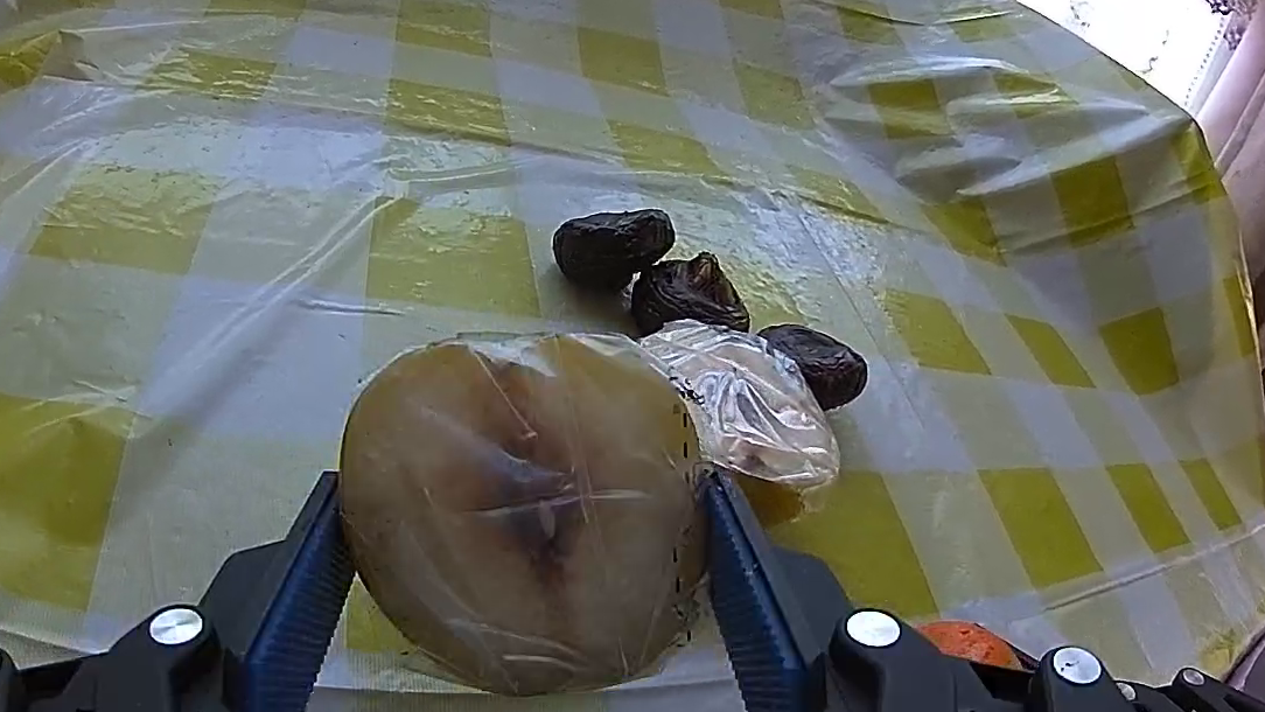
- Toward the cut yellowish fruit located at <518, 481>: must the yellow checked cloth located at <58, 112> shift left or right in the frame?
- right
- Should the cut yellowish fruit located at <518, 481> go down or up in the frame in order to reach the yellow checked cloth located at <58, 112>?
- up
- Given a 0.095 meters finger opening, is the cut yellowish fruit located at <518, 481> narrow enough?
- yes
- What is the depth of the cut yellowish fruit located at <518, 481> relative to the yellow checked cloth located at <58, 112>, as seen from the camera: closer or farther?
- closer
